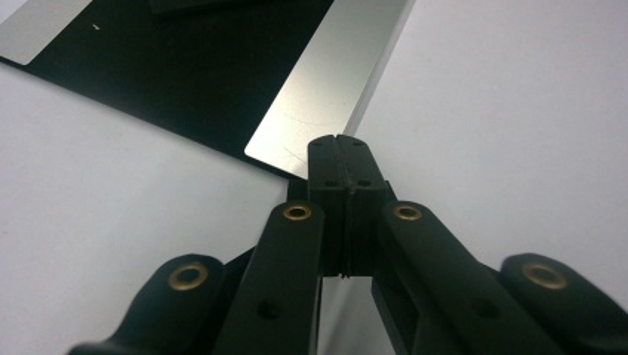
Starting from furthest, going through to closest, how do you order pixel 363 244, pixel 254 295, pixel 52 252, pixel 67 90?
1. pixel 67 90
2. pixel 52 252
3. pixel 363 244
4. pixel 254 295

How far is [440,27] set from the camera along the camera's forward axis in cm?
14.2

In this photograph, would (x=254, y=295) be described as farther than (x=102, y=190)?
No

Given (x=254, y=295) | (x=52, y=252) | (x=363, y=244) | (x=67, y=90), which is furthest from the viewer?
(x=67, y=90)

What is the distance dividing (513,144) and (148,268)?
0.438ft

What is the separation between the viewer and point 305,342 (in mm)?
45

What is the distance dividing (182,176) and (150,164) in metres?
0.014

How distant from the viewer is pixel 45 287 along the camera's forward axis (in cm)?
10.0

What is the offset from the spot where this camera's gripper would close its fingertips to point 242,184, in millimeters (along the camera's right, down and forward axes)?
(-30, 7, 5)

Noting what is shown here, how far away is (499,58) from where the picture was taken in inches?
5.26

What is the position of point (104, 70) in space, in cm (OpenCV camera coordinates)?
(-8.8, -4.5, 13.4)

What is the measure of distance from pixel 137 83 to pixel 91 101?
19 mm

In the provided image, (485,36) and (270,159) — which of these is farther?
(485,36)

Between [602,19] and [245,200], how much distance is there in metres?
0.172

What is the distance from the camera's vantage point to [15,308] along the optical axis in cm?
9.8

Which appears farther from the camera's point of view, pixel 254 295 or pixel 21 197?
pixel 21 197

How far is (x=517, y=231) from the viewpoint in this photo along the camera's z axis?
104 mm

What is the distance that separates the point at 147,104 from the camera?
126 millimetres

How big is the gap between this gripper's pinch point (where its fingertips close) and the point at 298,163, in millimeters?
12

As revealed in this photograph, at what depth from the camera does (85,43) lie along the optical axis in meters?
0.140

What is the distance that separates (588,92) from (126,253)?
18.1 cm

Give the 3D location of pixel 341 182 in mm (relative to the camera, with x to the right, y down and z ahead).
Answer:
(7, 1, 81)

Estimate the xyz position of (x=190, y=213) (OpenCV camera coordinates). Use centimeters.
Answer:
(-4.2, 1.2, 10.9)

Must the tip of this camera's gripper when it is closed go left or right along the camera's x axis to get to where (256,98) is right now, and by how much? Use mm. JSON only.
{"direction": "left", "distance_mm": 27}

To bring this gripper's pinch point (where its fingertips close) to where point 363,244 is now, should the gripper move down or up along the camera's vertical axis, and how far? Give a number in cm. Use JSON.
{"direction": "down", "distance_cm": 2.2}

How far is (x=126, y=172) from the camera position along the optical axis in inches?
4.56

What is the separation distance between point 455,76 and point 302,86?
0.062 metres
